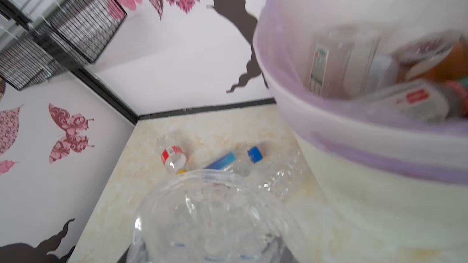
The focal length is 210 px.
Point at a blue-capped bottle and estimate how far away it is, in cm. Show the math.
Position in the image: (237, 162)
Edge pixels: (228, 152), (243, 176)
Span in the image = sqrt((243 - 228)^2 + (176 - 152)^2) = 28 px
Actual span: about 6.3 cm
Distance from the camera = focal length * actual span / span in the image = 210 * 6.3 / 28 = 47.2 cm
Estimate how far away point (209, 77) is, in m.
0.604
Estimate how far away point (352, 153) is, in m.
0.150
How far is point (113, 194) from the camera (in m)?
0.680
